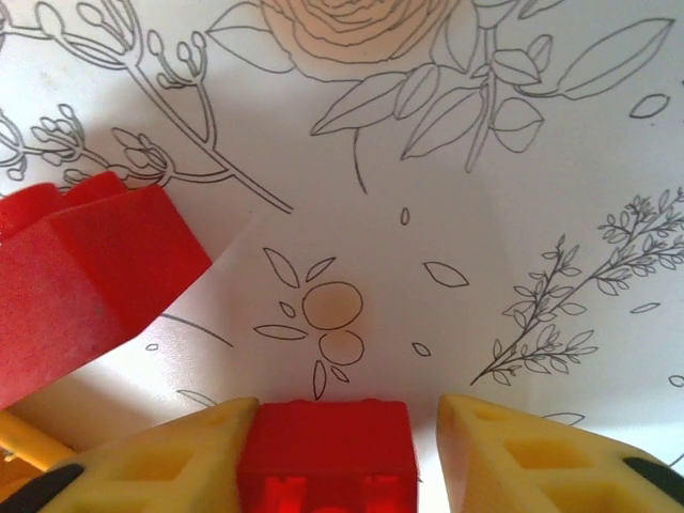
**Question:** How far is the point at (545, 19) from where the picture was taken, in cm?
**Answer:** 7.1 centimeters

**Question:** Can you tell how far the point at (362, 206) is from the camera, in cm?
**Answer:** 8.1 centimeters

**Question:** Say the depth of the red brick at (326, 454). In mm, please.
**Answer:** 77 millimeters

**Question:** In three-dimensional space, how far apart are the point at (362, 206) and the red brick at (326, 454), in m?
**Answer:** 0.047 meters

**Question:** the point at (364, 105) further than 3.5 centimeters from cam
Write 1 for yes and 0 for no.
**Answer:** 1

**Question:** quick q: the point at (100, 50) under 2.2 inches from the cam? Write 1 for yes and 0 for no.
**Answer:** 0

